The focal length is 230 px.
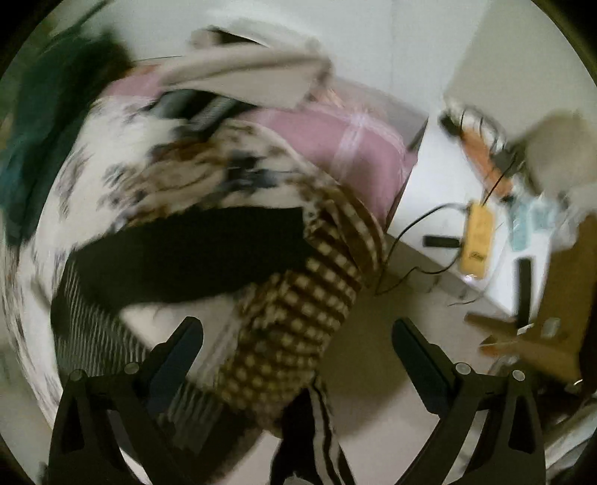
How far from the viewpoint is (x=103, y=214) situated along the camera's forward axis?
0.334m

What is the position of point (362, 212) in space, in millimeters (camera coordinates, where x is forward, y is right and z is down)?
(344, 103, -68)

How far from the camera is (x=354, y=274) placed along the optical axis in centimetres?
36.8

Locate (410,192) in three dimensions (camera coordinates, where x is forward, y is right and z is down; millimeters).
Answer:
(402, 225, -124)

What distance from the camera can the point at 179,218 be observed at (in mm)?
317

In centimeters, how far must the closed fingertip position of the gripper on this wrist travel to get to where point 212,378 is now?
25.8

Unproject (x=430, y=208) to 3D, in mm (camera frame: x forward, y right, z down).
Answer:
(397, 267, -94)

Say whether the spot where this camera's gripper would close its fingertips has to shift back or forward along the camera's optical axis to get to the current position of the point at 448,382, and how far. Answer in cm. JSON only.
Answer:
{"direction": "back", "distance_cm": 6.9}

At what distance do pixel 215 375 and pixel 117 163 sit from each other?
17.80 inches

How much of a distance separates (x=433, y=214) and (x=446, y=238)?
5.5cm

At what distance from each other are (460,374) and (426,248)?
394 millimetres

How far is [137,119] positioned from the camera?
353 mm

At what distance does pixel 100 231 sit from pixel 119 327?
193mm

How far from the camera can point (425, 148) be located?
1.324ft

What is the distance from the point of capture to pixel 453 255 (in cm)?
39.1

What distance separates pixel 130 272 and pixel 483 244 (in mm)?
675

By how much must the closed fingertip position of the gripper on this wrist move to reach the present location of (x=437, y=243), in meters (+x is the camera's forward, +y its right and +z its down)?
(0.262, 0.276, -0.059)

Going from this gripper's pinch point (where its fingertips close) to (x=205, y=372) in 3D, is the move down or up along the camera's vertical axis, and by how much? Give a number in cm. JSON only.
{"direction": "down", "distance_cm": 14.0}

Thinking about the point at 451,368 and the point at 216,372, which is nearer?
the point at 451,368

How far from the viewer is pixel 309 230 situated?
1.123 feet

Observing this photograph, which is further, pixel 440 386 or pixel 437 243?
pixel 437 243

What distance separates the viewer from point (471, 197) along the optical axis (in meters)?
0.385

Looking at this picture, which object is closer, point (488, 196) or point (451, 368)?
point (451, 368)

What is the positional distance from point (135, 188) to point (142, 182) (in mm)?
19

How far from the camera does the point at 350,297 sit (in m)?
0.376
